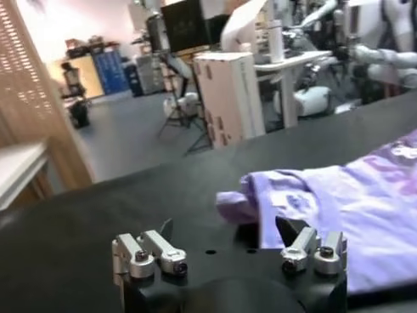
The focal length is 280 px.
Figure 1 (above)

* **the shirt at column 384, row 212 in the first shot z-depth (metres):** 0.27
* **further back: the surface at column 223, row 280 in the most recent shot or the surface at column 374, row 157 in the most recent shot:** surface at column 374, row 157 in the most recent shot
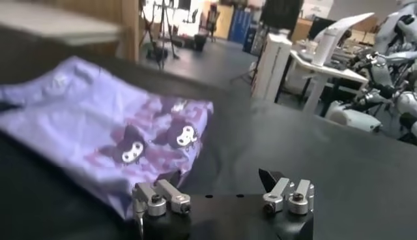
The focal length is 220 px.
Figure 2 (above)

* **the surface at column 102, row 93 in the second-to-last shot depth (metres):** 6.59
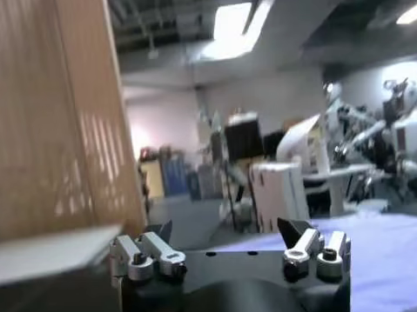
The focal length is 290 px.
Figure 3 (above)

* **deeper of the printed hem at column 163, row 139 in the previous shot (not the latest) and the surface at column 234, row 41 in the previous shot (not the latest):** surface at column 234, row 41 in the previous shot (not the latest)
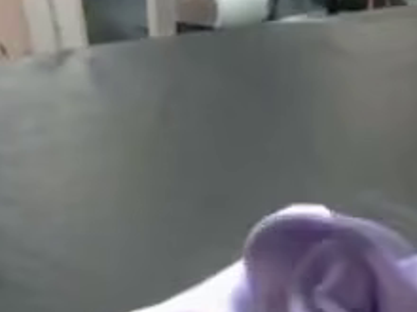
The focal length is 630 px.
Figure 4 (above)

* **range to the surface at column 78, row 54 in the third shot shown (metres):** 1.46
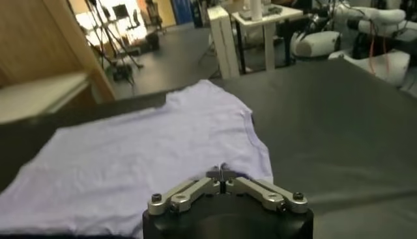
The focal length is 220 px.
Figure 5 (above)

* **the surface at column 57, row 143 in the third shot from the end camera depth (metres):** 1.49
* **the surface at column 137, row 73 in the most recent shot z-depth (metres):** 3.81
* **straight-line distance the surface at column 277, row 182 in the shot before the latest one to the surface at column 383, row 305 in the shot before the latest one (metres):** 0.21
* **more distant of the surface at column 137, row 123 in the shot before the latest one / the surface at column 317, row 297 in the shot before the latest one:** surface at column 137, row 123 in the shot before the latest one
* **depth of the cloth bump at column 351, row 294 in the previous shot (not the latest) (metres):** 0.23
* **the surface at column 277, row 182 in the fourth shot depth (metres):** 0.43
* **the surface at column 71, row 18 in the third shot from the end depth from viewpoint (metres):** 1.43
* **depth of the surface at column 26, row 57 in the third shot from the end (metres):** 1.45
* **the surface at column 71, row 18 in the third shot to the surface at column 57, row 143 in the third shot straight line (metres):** 0.63
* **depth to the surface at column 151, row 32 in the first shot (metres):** 2.86
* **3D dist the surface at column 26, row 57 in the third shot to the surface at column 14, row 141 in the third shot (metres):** 0.42
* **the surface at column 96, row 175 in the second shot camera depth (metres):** 0.21
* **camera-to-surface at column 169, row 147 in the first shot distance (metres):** 2.99
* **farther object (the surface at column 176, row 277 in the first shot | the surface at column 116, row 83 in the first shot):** surface at column 116, row 83 in the first shot
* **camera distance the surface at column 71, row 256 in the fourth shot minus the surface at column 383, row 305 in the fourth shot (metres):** 0.14
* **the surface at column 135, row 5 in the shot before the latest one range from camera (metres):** 3.36
